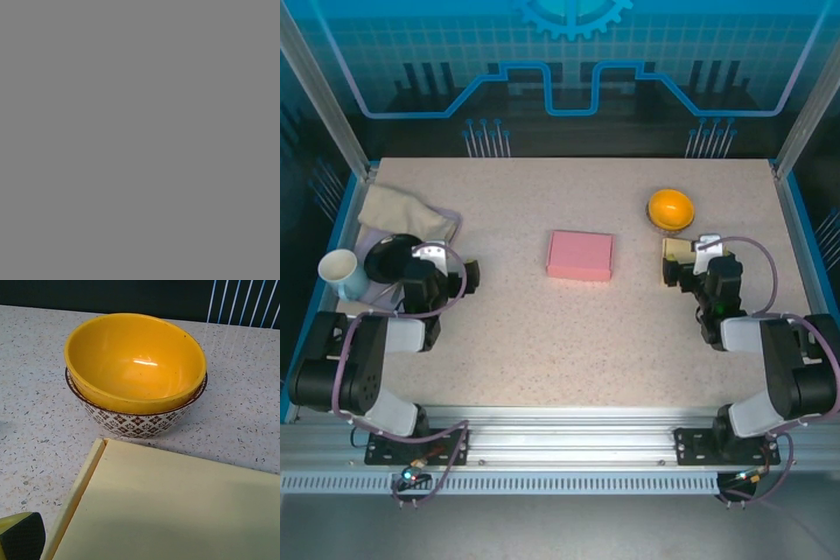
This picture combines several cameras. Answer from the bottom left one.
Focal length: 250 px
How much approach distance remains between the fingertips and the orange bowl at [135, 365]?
175 mm forward.

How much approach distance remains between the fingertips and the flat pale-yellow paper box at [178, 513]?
39 mm forward.

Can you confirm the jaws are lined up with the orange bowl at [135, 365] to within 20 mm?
no

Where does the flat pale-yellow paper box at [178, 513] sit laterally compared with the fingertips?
My estimate is 9 mm to the right.

